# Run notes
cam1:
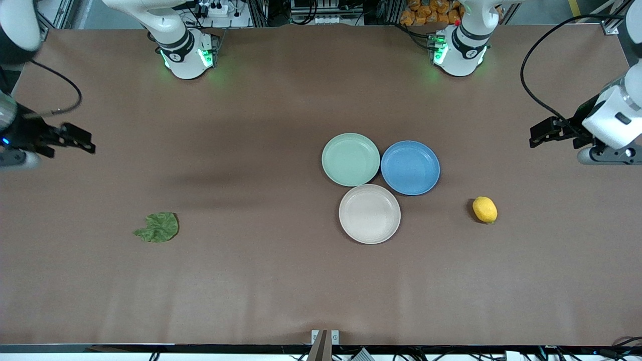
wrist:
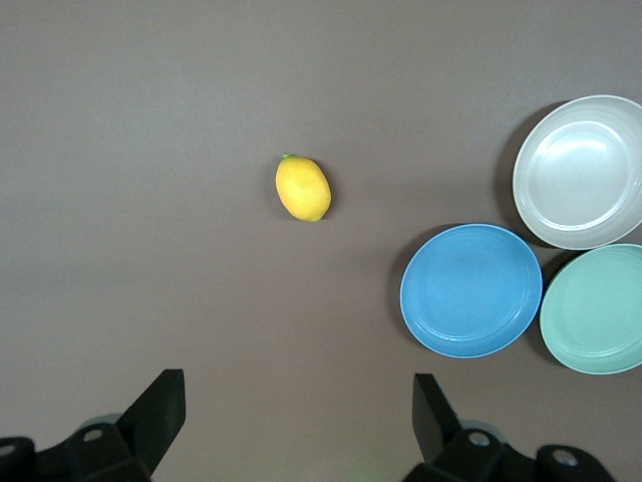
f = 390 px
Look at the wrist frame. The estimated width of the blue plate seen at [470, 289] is 19.4 centimetres.
